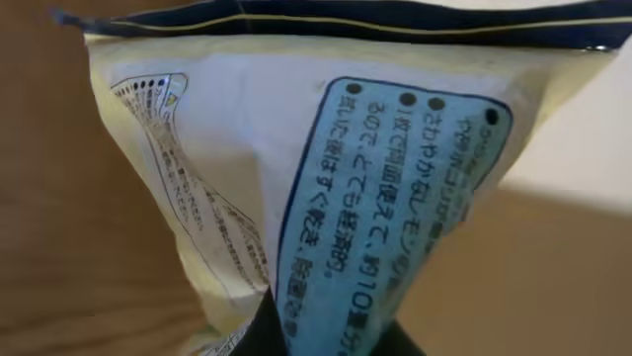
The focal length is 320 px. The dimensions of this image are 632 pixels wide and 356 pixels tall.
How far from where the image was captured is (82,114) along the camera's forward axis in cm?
19.7

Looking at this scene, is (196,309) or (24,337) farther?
(196,309)

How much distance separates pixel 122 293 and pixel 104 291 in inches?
0.54

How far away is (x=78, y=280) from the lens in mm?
217

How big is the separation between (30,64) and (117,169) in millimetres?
75

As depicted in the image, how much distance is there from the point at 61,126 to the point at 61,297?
4.50 inches

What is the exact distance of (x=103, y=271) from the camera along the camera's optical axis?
0.747 feet

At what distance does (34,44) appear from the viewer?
6.85 inches

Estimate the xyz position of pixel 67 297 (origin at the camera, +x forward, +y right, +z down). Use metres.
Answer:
(0.215, -0.166, 0.081)

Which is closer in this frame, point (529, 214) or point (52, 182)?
point (52, 182)

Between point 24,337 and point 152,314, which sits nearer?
point 24,337

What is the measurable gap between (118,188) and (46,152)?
0.05 m

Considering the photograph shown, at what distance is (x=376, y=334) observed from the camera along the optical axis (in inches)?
2.41

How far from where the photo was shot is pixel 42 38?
0.18m

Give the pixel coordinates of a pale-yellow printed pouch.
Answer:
[218, 178]

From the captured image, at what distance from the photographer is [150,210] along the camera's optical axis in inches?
9.54

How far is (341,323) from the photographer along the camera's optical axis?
63 millimetres

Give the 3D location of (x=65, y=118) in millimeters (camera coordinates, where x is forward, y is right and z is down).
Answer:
(191, -149, -35)
